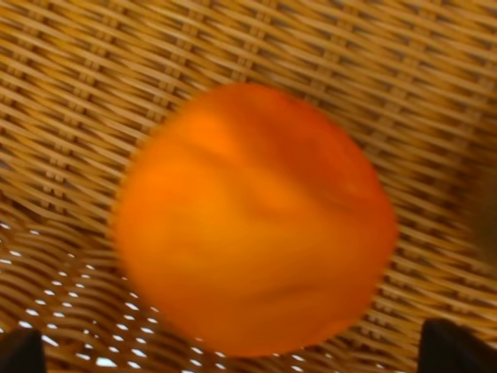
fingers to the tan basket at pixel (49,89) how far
It's 128mm.
